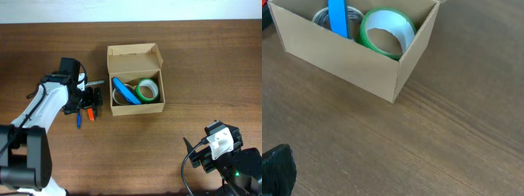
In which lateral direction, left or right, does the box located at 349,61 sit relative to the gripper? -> That's left.
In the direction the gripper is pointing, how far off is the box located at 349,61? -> 23.9 cm forward.
